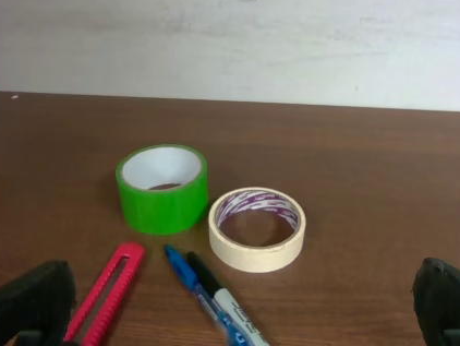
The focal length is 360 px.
- I need the width of the tape roll @ (162, 171). Measure in cm.
- 8.1 centimetres.
- Can you tell how far the tape roll @ (162, 171) is from the camera? Measure in cm.
- 39.0 centimetres.
